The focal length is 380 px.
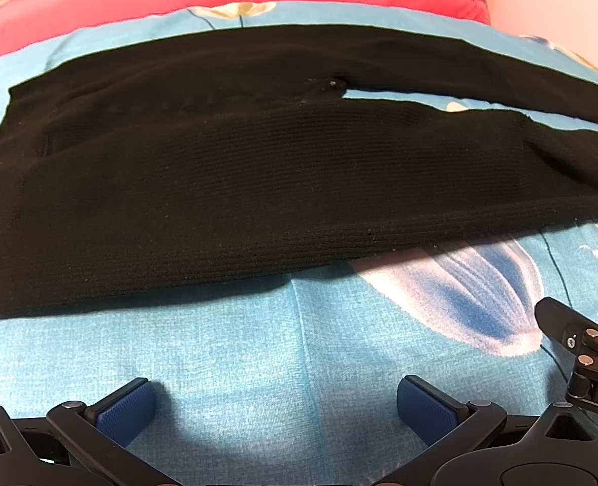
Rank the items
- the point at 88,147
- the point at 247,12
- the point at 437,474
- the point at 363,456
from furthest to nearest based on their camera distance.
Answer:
the point at 247,12 > the point at 88,147 > the point at 363,456 > the point at 437,474

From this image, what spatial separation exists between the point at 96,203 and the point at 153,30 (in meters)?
0.29

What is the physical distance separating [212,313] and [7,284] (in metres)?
0.12

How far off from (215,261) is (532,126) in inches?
9.54

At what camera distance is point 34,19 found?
0.61 meters

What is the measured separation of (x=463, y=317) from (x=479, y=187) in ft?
0.28

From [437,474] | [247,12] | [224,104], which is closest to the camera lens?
[437,474]

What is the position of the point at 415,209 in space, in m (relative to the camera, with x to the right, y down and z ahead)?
(0.061, -0.018, 0.194)

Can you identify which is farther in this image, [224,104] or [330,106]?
[224,104]

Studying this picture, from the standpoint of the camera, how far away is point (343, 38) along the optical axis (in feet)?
1.09

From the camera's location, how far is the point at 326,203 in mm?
191

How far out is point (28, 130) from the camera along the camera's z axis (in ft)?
0.78

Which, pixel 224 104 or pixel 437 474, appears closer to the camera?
pixel 437 474

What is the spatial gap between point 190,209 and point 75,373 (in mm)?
98

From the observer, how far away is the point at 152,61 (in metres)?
0.30

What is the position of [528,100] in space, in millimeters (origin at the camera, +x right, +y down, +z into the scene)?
(238, -155, 321)

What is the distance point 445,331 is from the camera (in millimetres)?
165

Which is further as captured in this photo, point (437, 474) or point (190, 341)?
point (190, 341)

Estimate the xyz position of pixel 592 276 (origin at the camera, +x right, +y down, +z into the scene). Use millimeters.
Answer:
(196, 14, 195)

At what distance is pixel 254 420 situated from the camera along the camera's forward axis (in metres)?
0.14

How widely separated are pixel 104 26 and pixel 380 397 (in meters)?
0.51

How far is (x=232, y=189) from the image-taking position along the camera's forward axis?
0.19 meters

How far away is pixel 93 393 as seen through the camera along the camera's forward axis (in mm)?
135
